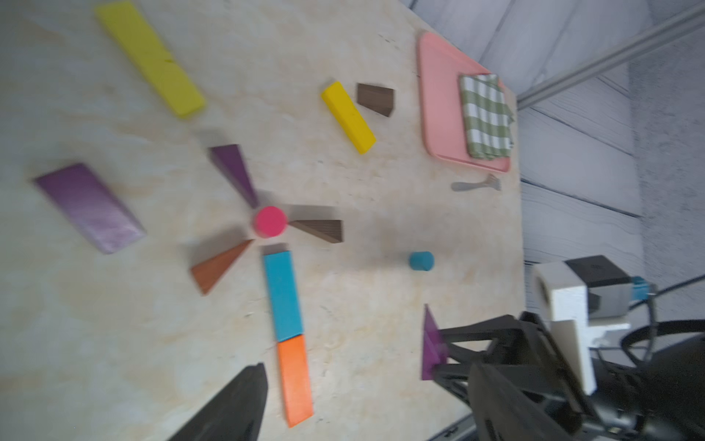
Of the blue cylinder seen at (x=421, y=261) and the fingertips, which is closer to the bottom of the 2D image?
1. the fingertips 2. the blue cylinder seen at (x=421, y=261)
1. the fingertips
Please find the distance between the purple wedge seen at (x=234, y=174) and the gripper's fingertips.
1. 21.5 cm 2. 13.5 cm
1. 21.5 cm
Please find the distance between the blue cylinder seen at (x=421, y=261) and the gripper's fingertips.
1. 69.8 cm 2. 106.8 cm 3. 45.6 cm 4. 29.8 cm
4. 29.8 cm
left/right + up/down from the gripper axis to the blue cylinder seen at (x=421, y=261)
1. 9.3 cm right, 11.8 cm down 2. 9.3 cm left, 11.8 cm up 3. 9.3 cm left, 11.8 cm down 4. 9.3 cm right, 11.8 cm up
1. 9.3 cm right, 11.8 cm down
